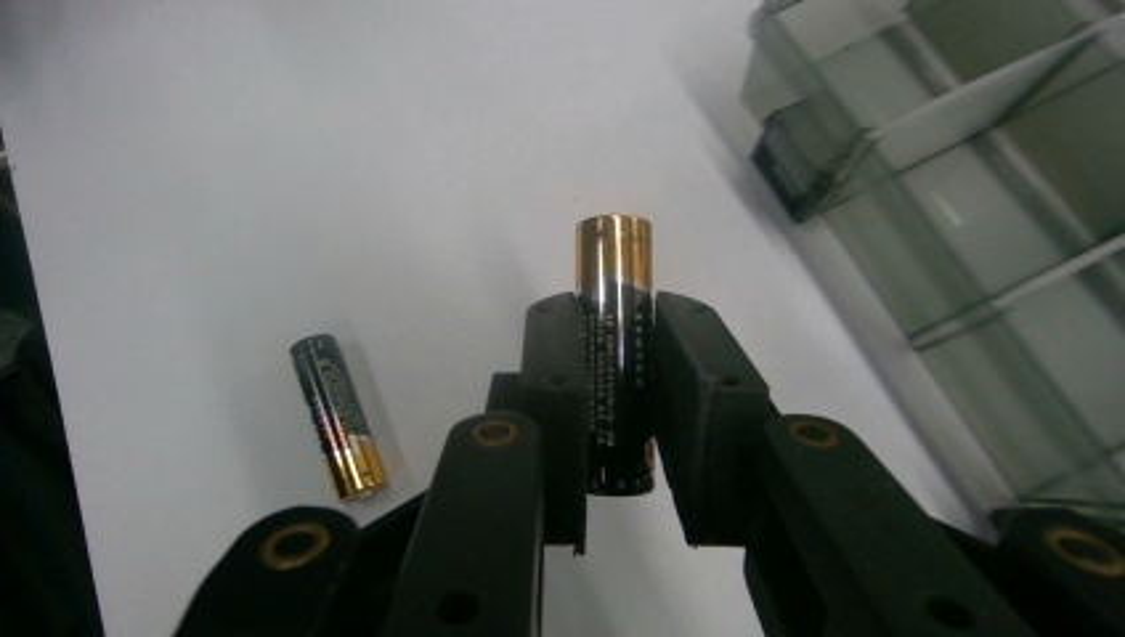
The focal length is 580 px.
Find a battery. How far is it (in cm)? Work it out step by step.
Position in the image: (348, 449)
Endpoints: (309, 337), (365, 494)
Size in the image = √((365 - 309)² + (494 - 337)²) = 167 px
True size ≈ 4.9 cm
Distance = focal length × true size / size in the image = 580 × 4.9 / 167 = 17.0 cm
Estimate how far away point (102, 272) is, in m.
0.199
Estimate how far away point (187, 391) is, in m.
0.184
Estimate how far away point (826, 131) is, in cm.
14.8
